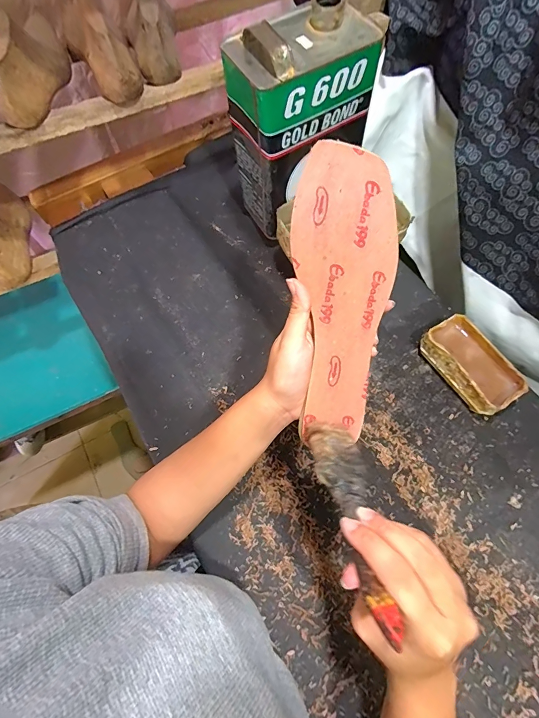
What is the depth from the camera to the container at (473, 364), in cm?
47.2
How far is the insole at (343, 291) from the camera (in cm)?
29.7
